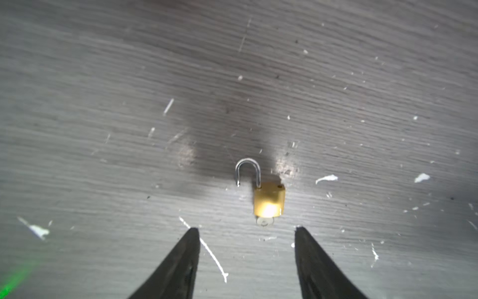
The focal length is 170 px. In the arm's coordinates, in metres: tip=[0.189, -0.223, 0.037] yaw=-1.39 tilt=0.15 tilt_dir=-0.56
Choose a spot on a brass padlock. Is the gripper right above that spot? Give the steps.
Brass padlock: pixel (269, 192)
Where the gripper would land: (239, 203)
Offset right in the picture: about 0.020 m
Offset up in the picture: about 0.014 m
Picture right, in the arm's axes = (cos(yaw), sin(yaw)) = (cos(-1.39), sin(-1.39)) = (0.180, -0.984)
Picture up, in the arm's axes = (-sin(yaw), cos(yaw)) = (0.984, 0.180)
Move = offset right * picture right + offset up * picture up = 0.020 * (0.180, -0.984) + 0.014 * (0.984, 0.180) = (0.017, -0.017) m
New position = tip + move = (0.189, -0.223) + (0.017, -0.017) = (0.206, -0.240) m
Length of the move = sqrt(0.017^2 + (-0.017)^2) = 0.024 m
Lined up (within 0.02 m)? 0.024 >= 0.02, so no
